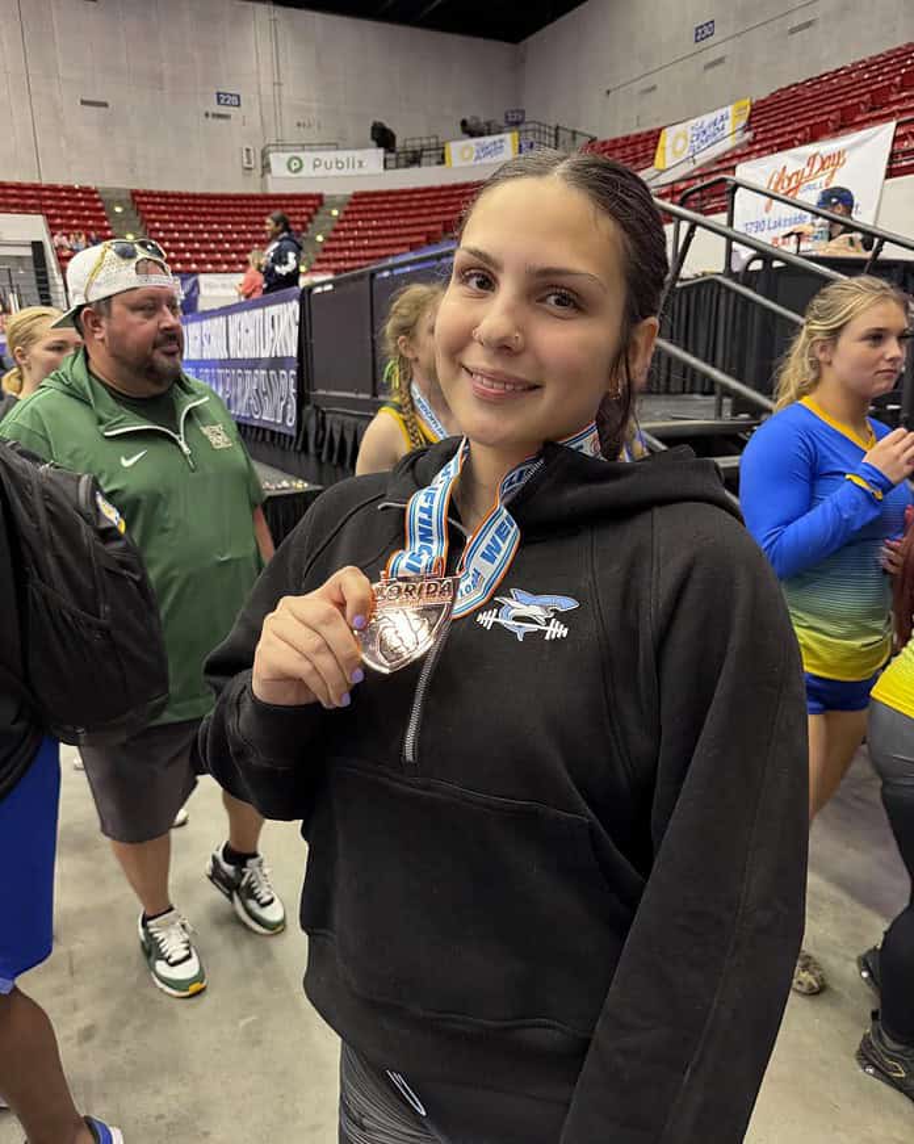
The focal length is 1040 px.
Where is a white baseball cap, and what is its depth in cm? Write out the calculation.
Location: (113, 273)
Endpoints: (67, 289), (164, 255)
Span in the image = √((164 − 67)² + (289 − 255)²) = 103 px
True span ≈ 16.6 cm
Distance from the camera = focal length × true span ÷ span in the image = 1040 × 16.6 ÷ 103 = 167.6 cm
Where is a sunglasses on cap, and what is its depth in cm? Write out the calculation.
Location: (126, 255)
Endpoints: (89, 271), (159, 246)
Span in the image = √((159 − 89)² + (271 − 246)²) = 74 px
True span ≈ 12.1 cm
Distance from the camera = focal length × true span ÷ span in the image = 1040 × 12.1 ÷ 74 = 170.1 cm
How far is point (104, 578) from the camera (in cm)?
123.2
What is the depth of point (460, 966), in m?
0.827
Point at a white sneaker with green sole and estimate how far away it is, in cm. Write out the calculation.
Location: (172, 955)
Endpoints: (155, 918), (191, 996)
Span in the image = √((191 − 155)² + (996 − 918)²) = 86 px
True span ≈ 14.3 cm
Distance from the camera = focal length × true span ÷ span in the image = 1040 × 14.3 ÷ 86 = 172.9 cm
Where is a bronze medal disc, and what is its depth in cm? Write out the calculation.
Location: (406, 620)
Endpoints: (368, 665), (443, 577)
Span in the image = √((443 − 368)² + (665 − 577)²) = 116 px
True span ≈ 8.8 cm
Distance from the camera = focal length × true span ÷ span in the image = 1040 × 8.8 ÷ 116 = 78.9 cm
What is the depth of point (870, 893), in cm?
193.6
